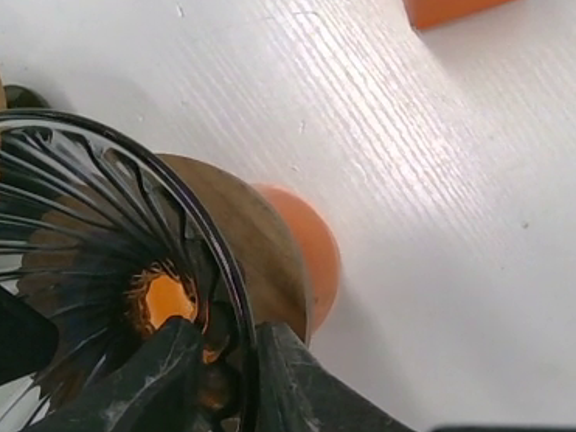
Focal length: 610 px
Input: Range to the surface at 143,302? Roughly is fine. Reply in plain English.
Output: The distance from the camera to the surface at 143,302 is 0.19 meters.
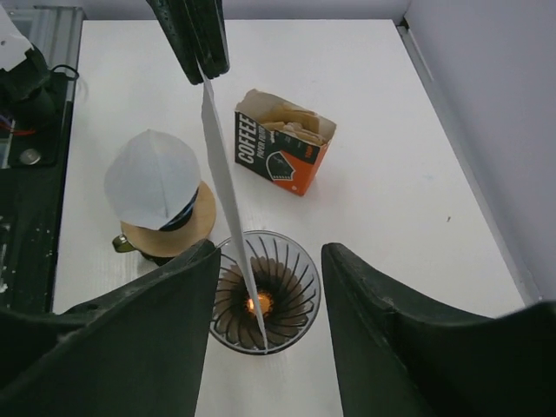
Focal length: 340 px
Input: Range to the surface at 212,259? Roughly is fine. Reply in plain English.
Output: The distance from the camera to the surface at 212,259 is 0.12 meters.
